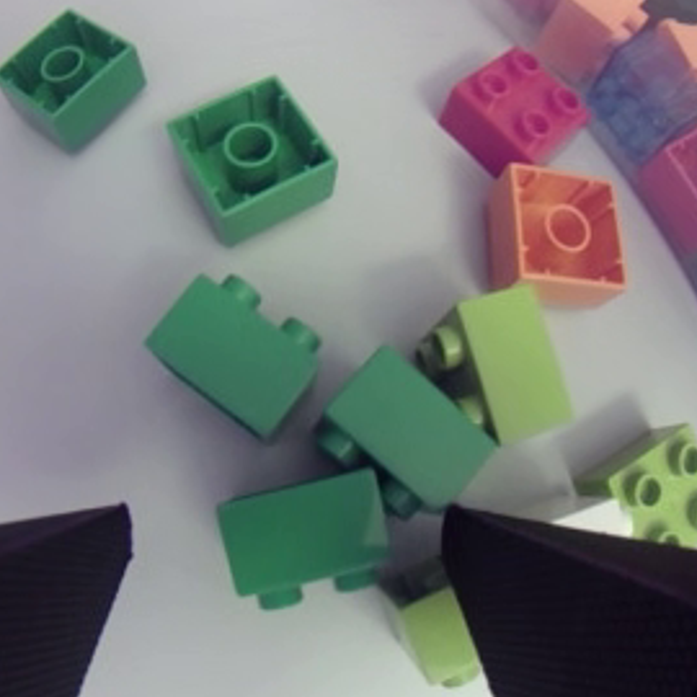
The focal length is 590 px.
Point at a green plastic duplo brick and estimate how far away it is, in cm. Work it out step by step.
Location: (303, 535)
Edges: (229, 560), (383, 524)
Size in the image = sqrt((383 - 229)^2 + (560 - 524)^2) = 158 px
Real size ≈ 3.0 cm
Distance = focal length * real size / size in the image = 590 * 3.0 / 158 = 11.2 cm
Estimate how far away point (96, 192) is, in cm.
15.6
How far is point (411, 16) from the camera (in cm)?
17.1
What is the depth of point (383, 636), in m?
0.136
